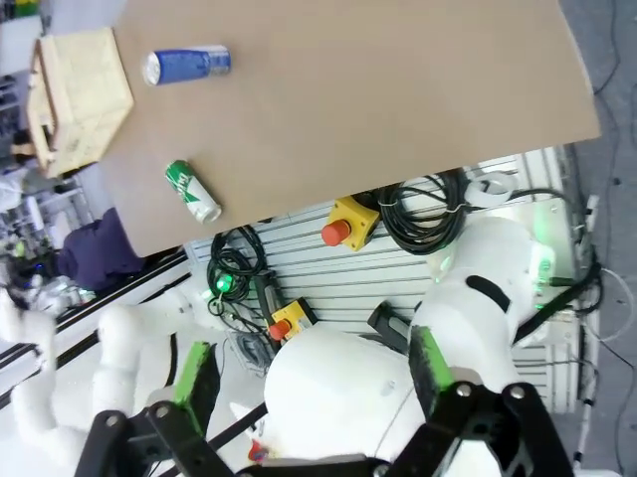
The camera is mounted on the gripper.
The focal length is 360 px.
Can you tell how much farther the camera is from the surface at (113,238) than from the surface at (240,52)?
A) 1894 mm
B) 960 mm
A) 1894 mm
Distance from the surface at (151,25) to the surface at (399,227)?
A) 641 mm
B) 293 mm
A) 641 mm
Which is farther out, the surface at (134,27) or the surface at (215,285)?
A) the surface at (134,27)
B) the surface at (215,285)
B) the surface at (215,285)
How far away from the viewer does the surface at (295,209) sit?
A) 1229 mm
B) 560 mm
B) 560 mm
